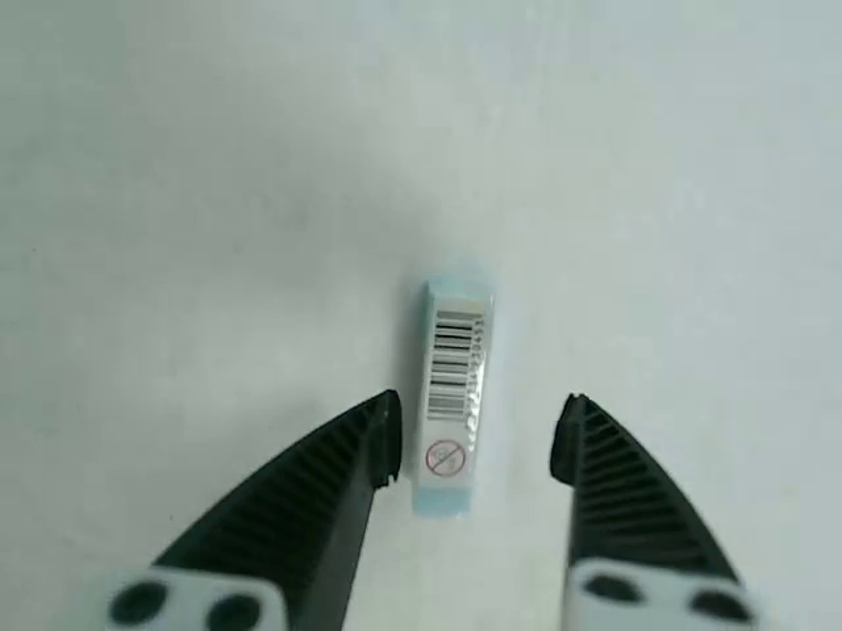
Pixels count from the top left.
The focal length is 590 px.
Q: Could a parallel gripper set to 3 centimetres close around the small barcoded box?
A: Yep
